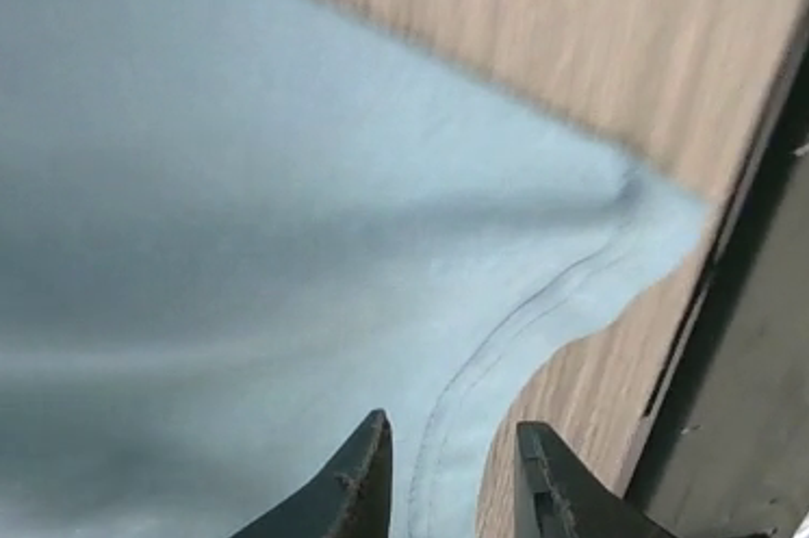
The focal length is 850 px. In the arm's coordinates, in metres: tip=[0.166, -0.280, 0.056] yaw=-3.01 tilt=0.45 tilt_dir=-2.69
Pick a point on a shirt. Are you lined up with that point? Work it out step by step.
Shirt: at (107, 235)
Spot straight below the gripper: (376, 290)
Error right in the picture ~ -0.046 m
Error up in the picture ~ 0.026 m
Picture right, in the arm's axes = (cos(yaw), sin(yaw)) = (cos(-3.01), sin(-3.01)) = (-0.991, -0.131)
Picture up, in the arm's axes = (-sin(yaw), cos(yaw)) = (0.131, -0.991)
Move = error right * picture right + error up * picture up = -0.046 * (-0.991, -0.131) + 0.026 * (0.131, -0.991) = (0.049, -0.020) m
New position = tip + move = (0.166, -0.280) + (0.049, -0.020) = (0.215, -0.300) m
Length of the move = sqrt(0.049**2 + (-0.020)**2) = 0.053 m
Lined up (within 0.02 m)? 0.053 >= 0.02, so no
